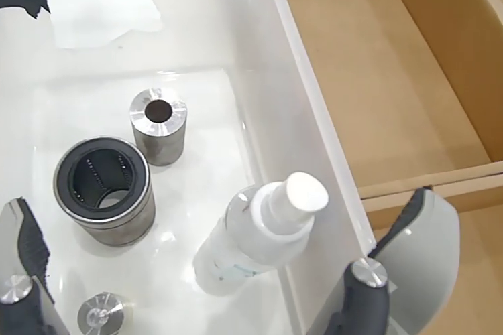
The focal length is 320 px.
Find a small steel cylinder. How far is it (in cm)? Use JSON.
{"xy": [159, 113], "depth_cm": 21.3}
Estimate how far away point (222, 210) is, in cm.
24.5
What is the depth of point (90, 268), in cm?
22.0
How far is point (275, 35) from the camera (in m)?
0.201
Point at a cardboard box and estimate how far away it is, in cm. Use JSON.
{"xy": [454, 81], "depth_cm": 30.3}
